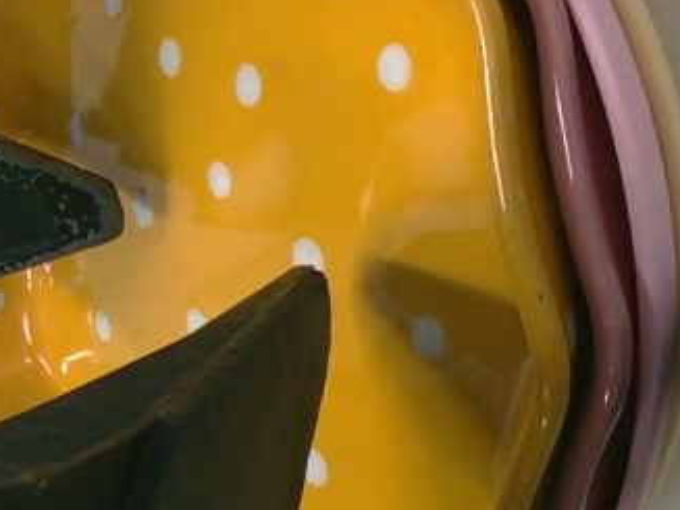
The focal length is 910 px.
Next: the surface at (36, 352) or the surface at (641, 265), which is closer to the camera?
The surface at (641, 265)
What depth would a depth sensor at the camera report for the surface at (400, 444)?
16.0 cm
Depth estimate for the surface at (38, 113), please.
23.7 cm
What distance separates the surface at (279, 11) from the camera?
16.4 cm
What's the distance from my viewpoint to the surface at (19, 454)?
8.1 cm
